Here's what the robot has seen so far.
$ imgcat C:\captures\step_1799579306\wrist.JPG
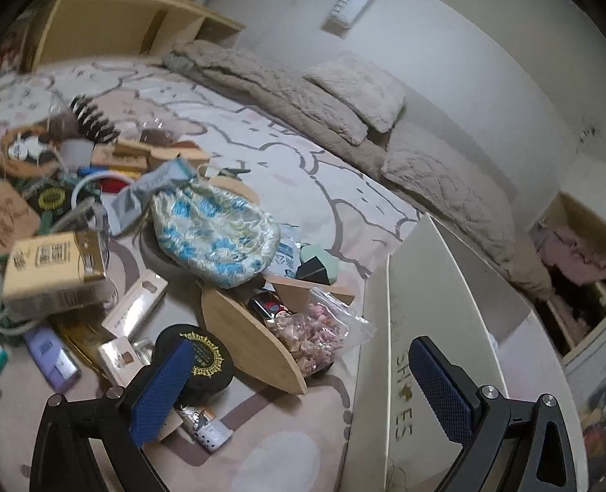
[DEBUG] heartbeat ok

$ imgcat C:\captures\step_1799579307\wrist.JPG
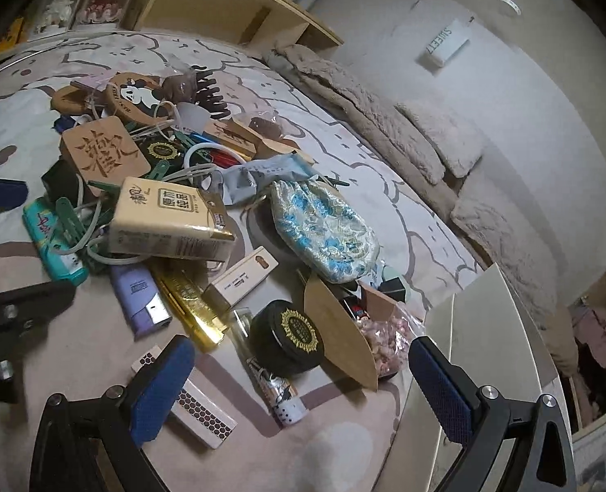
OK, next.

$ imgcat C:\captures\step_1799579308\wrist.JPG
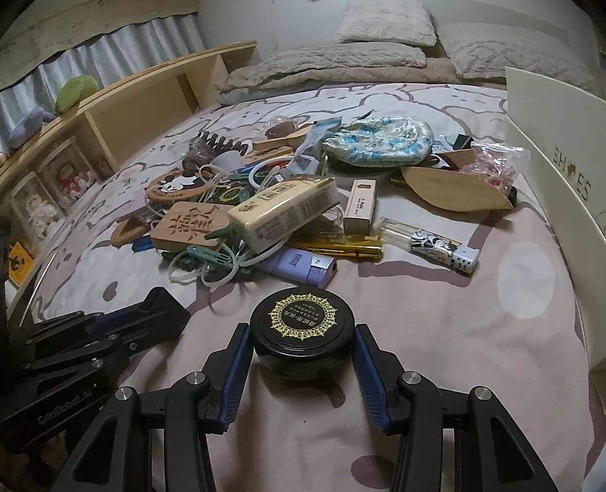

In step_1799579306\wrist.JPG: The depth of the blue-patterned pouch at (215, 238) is 0.179 m.
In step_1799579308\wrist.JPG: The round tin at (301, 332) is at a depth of 0.103 m.
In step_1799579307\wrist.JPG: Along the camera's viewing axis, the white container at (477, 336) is 0.171 m out.
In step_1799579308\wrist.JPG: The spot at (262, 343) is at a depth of 0.100 m.
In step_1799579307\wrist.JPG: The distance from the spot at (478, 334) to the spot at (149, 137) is 0.357 m.
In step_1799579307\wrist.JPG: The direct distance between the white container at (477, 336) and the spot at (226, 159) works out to 0.308 m.
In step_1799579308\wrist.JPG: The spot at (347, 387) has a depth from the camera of 0.104 m.
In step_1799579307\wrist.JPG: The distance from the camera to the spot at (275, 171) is 0.224 m.
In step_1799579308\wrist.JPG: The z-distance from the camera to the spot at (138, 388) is 0.125 m.
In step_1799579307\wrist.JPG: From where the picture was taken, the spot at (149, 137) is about 0.200 m away.
